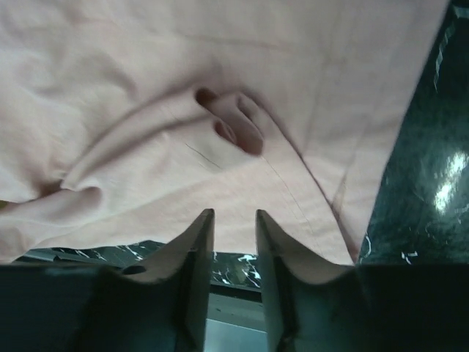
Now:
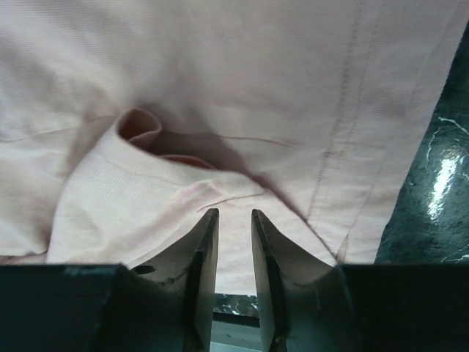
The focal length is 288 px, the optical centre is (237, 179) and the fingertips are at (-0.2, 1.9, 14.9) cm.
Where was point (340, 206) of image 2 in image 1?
[338, 136]
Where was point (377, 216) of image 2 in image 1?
[377, 149]
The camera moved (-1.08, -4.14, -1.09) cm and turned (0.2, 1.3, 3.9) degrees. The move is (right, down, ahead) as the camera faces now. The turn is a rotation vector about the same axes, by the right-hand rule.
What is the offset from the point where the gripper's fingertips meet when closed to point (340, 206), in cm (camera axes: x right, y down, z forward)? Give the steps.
Match in image 1: (338, 136)
Lens distortion: small
Without the rotation = (338, 136) rotated by (-0.2, -1.3, -3.9) degrees = (328, 131)
Shift in y = 131 - 206 = -75 px
Pixels from centre = 131 - 179 = -48 px
Depth = (focal length * move down - pixels from centre * move ahead) / shift = (288 * (-4.14) - (-48) * (-1.09)) / (-75) = (-1192.32 - 52.32) / (-75) = -1244.64 / (-75) = 16.6 cm
Right of the camera = (x - centre x) * depth / focal length = (340 - 237) * 16.6 / 288 = 5.9 cm
Down from the camera = (y - centre y) * depth / focal length = (206 - 179) * 16.6 / 288 = 1.6 cm
Offset = (right, down, depth) - fingertips = (5.9, 1.6, 16.6) - (-0.2, 1.9, 14.9) = (6.1, -0.3, 1.7) cm
If I closed now, would that point be between the fingertips? no
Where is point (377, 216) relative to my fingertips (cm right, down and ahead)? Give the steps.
Match in image 1: (377, 149)
Lens distortion: small
Without the rotation = (377, 149) rotated by (-0.2, -1.3, -3.9) degrees = (367, 141)
Shift in y = 141 - 216 = -75 px
Pixels from centre = 141 - 179 = -38 px
Depth = (focal length * move down - pixels from centre * move ahead) / shift = (288 * (-4.14) - (-38) * (-1.09)) / (-75) = (-1192.32 - 41.42) / (-75) = -1233.74 / (-75) = 16.4 cm
Right of the camera ~ 8.1 cm
Down from the camera ~ 2.2 cm
Offset = (right, down, depth) - fingertips = (8.1, 2.2, 16.4) - (-0.2, 1.9, 14.9) = (8.3, 0.3, 1.5) cm
If I closed now, would that point be between the fingertips? no
